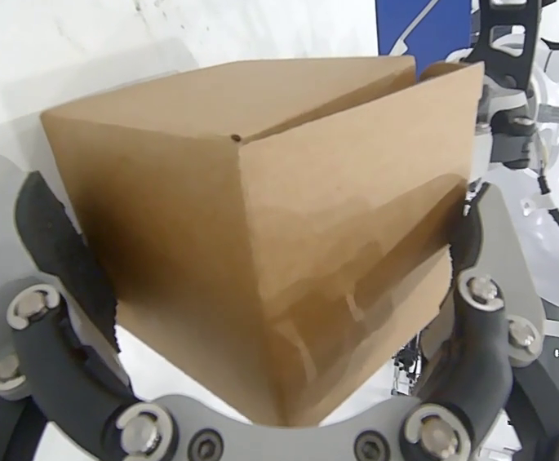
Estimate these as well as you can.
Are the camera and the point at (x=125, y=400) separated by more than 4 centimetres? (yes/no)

Yes.

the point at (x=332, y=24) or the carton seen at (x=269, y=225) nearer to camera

The carton seen at (x=269, y=225).

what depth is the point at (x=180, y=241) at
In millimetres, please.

89 millimetres.

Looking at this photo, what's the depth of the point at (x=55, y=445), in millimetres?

127 millimetres.

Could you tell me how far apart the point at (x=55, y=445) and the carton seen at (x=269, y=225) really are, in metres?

0.108 metres.

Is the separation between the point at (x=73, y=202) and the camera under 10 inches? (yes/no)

Yes.

